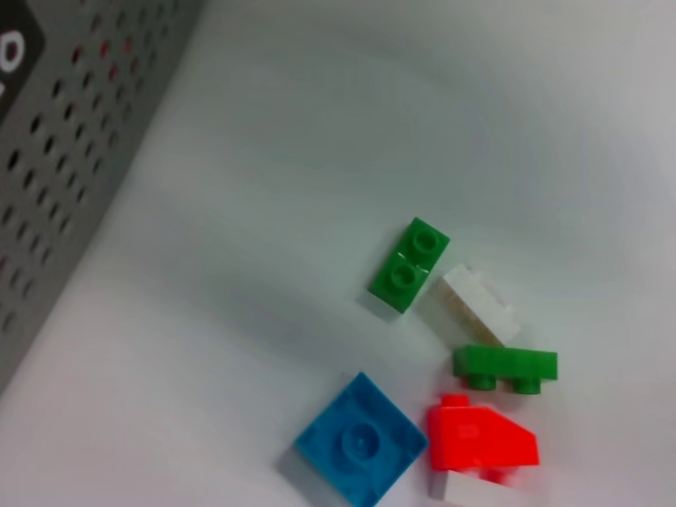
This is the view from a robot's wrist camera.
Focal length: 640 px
Pixel (112, 261) sits 22.0 cm from the camera.
Comparing how far pixel (623, 290) and pixel (148, 86) are from the camera, the nearer is pixel (148, 86).
A straight line from pixel (566, 71) to pixel (148, 86) would be 16.6 cm long.
The 3D distance between pixel (623, 290) and pixel (112, 261) comes to 18.4 cm.
The vector from pixel (431, 307) to pixel (657, 208) has a length of 10.1 cm.
From where the picture was taken, pixel (431, 307) is about 23.0 cm away.
